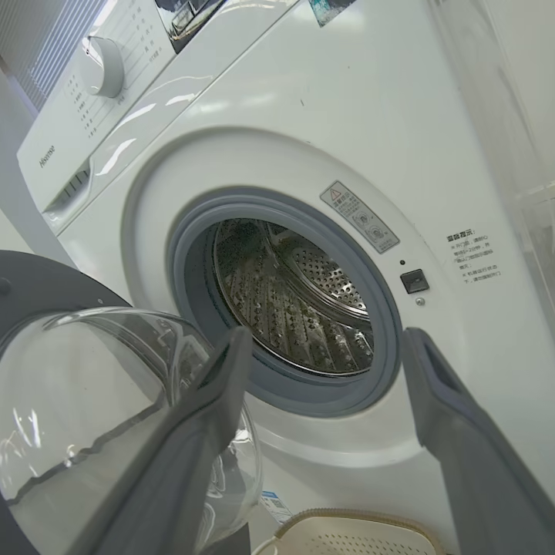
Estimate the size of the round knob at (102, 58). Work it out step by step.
True span ≈ 5.3 cm
Edge pixels: (99, 95), (104, 38)
Span in pixels = √((104 - 99)² + (95 - 38)²) = 57 px
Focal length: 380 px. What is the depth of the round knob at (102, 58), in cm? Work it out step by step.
Distance = focal length × true span / span in pixels = 380 × 5.3 / 57 = 35.3 cm
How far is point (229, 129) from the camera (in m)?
0.348
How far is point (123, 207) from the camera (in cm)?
46.3
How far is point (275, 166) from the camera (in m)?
0.349
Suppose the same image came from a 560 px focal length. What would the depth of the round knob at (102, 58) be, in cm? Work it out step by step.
Distance = focal length × true span / span in pixels = 560 × 5.3 / 57 = 52.1 cm
